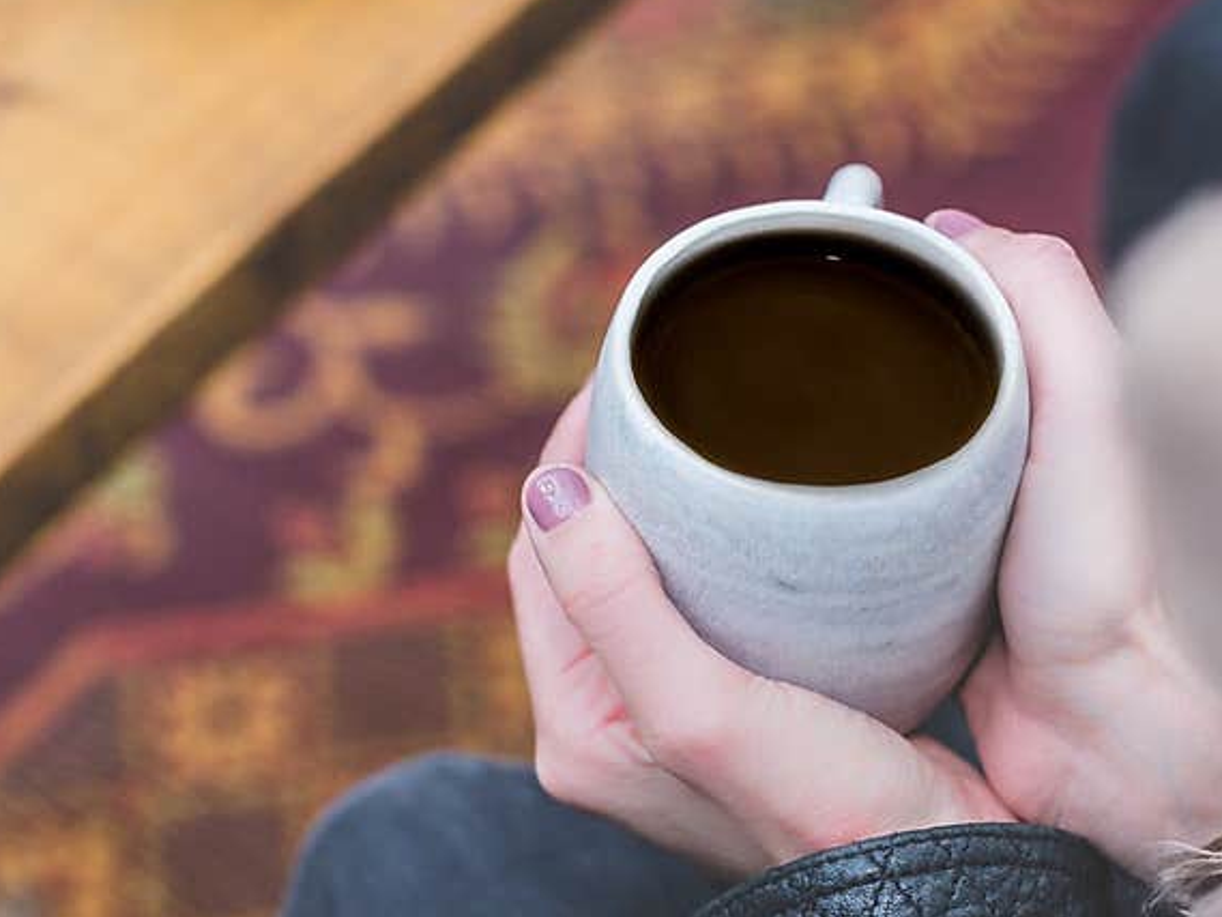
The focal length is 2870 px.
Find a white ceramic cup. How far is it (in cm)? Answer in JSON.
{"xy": [823, 546], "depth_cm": 55.6}
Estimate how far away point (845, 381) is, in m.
0.593
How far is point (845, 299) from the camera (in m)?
0.595
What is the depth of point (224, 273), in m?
0.761
